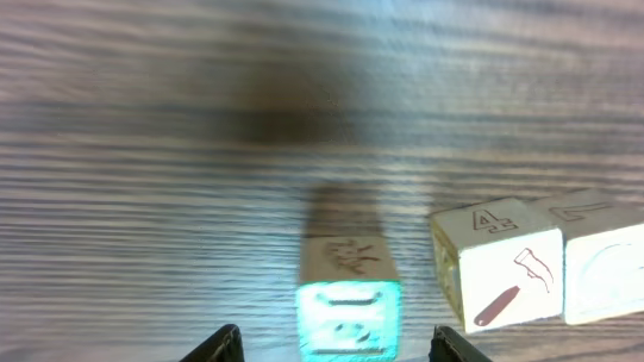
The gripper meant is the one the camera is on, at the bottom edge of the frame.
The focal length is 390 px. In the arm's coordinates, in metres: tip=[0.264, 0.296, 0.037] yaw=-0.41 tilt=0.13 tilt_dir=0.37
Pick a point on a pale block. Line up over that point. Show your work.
Pale block: pixel (614, 232)
Going straight down, the gripper lands at: (329, 308)
Gap right in the picture ~ 0.081 m
Gap up in the picture ~ 0.021 m
Picture right, in the arm's axes = (cos(yaw), sin(yaw)) = (cos(-0.41), sin(-0.41)) = (0.917, -0.399)
Picture up, in the arm's axes = (-sin(yaw), cos(yaw)) = (0.399, 0.917)
Move = gap right * picture right + gap up * picture up = 0.081 * (0.917, -0.399) + 0.021 * (0.399, 0.917) = (0.083, -0.013) m
Target = tip + move = (0.264, 0.296) + (0.083, -0.013) = (0.347, 0.283) m
Distance to move = sqrt(0.083**2 + (-0.013)**2) = 0.084 m
Lined up before the move (within 0.02 m)? 0.084 >= 0.02, so no
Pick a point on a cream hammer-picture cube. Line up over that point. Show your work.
Cream hammer-picture cube: pixel (498, 241)
Going straight down, the gripper lands at: (329, 308)
Gap right in the picture ~ 0.047 m
Gap up in the picture ~ 0.019 m
Picture right, in the arm's axes = (cos(yaw), sin(yaw)) = (cos(-0.41), sin(-0.41)) = (0.917, -0.399)
Picture up, in the arm's axes = (-sin(yaw), cos(yaw)) = (0.399, 0.917)
Move = gap right * picture right + gap up * picture up = 0.047 * (0.917, -0.399) + 0.019 * (0.399, 0.917) = (0.051, -0.001) m
Target = tip + move = (0.264, 0.296) + (0.051, -0.001) = (0.315, 0.295) m
Distance to move = sqrt(0.051**2 + (-0.001)**2) = 0.051 m
Lined up before the move (within 0.02 m)? 0.051 >= 0.02, so no
